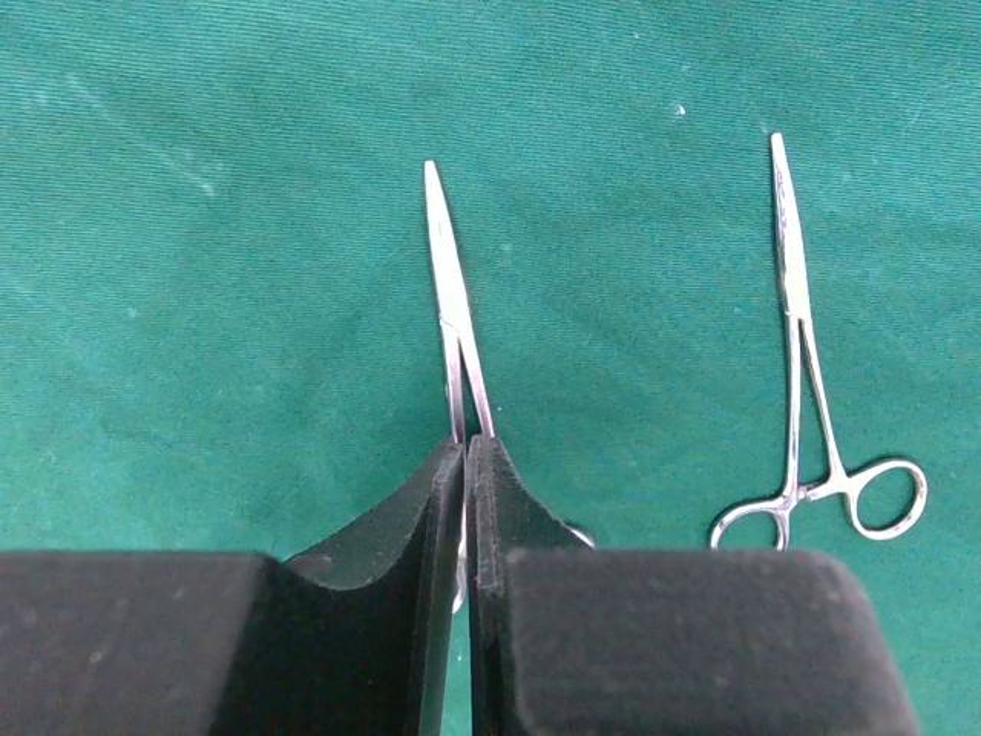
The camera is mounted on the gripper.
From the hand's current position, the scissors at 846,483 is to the right.
